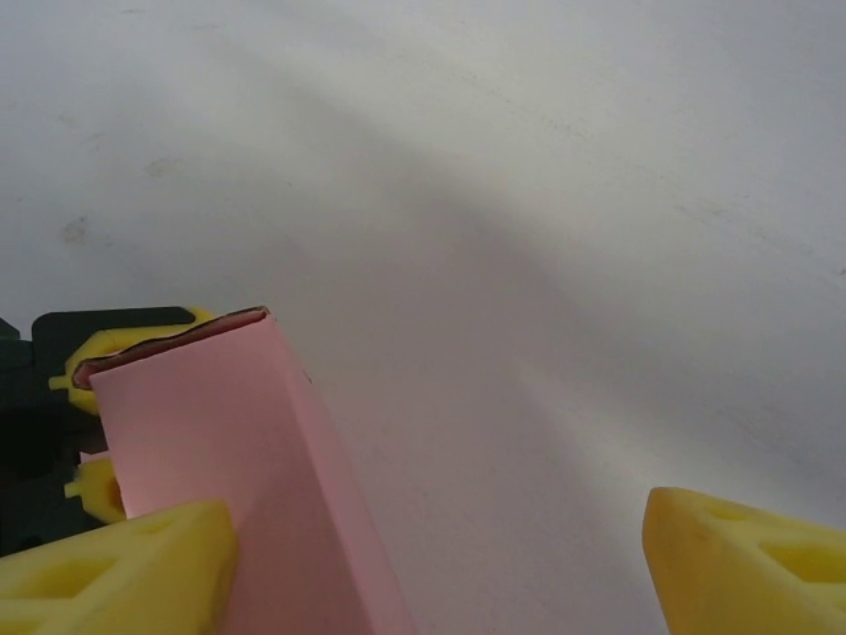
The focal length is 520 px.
Find the gripper-frame vertical offset from the pointing axis to the pink card at pixel <213, 413>. [centimetres]
1 cm up
How far is the pink card at pixel <213, 413> from me, looking through this camera? [centimetres]
10 cm
